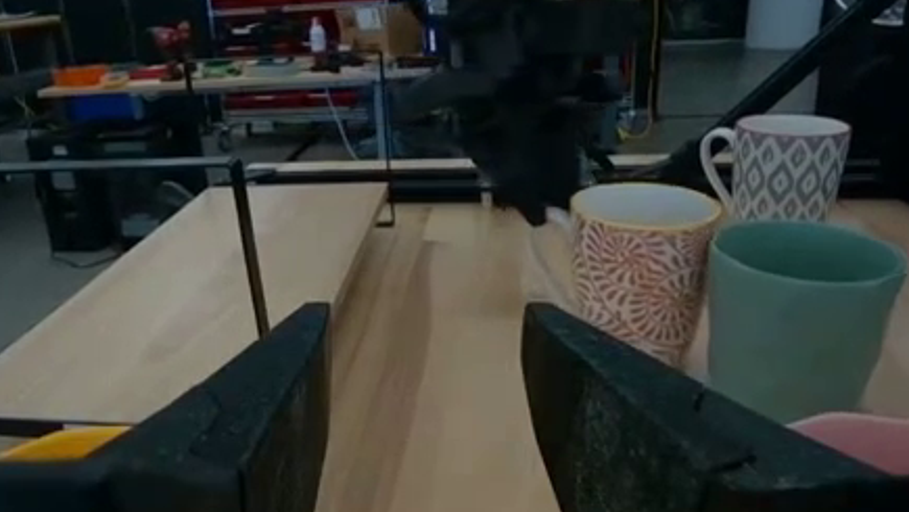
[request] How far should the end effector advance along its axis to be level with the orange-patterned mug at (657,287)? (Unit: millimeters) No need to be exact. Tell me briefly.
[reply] 256 mm more.
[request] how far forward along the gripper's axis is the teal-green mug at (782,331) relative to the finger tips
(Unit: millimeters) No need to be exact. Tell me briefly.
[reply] Around 199 mm to go.
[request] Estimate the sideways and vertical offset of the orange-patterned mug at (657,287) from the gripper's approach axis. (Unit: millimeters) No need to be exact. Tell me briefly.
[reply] Go 150 mm right and 112 mm down.
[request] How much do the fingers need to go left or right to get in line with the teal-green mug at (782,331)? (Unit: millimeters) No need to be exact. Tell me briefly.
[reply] 190 mm right, approximately.
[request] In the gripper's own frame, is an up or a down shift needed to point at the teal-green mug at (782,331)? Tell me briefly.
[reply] Go down.
